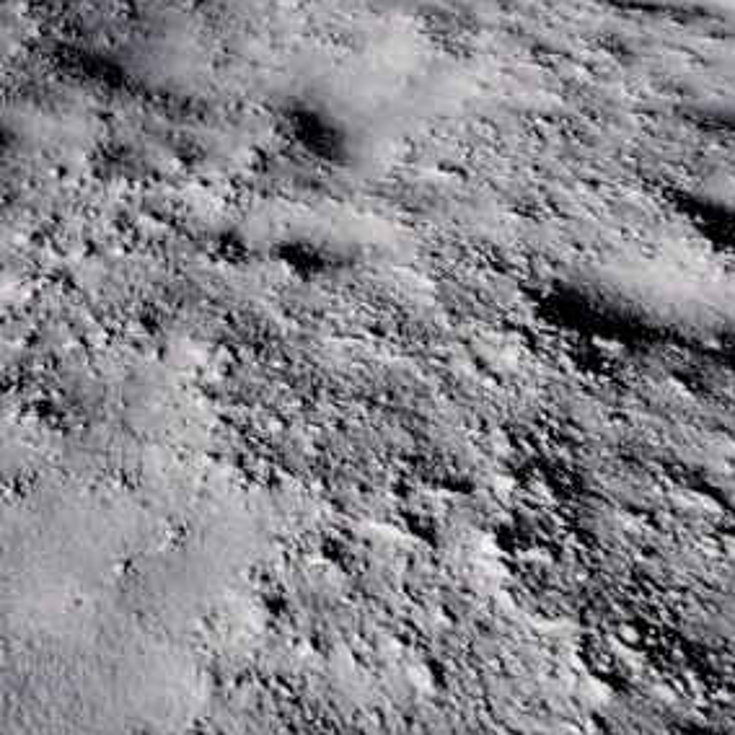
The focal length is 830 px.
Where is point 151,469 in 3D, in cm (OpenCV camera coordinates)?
(-77, 37, 288)

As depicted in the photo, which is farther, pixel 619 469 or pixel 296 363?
pixel 296 363

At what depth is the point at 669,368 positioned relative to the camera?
332cm

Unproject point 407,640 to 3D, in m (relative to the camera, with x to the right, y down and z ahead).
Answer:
(0.11, 0.78, 2.29)

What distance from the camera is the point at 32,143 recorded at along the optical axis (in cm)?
496

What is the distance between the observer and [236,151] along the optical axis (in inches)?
195

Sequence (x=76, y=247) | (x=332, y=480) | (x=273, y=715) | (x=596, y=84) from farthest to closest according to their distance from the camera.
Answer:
(x=596, y=84)
(x=76, y=247)
(x=332, y=480)
(x=273, y=715)

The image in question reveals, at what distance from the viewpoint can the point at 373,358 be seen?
11.2 ft

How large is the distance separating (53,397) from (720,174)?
3.53 meters

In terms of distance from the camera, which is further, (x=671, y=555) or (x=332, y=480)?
(x=332, y=480)

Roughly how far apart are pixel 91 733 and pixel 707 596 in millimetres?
1773

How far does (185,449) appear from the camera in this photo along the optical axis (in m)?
2.97

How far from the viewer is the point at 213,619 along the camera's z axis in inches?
92.3

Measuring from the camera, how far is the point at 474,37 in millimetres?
6249

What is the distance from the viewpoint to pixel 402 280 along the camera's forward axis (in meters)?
3.86

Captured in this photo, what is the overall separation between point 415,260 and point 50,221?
6.39 feet

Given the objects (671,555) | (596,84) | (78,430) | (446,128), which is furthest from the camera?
(596,84)

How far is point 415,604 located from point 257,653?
1.59 feet

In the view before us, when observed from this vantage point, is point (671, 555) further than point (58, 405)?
No

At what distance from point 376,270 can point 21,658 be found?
2345 millimetres

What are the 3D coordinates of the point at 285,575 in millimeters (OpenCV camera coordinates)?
(-254, 648, 2479)

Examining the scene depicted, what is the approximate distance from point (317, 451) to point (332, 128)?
2.80 meters

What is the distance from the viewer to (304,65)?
5954 millimetres
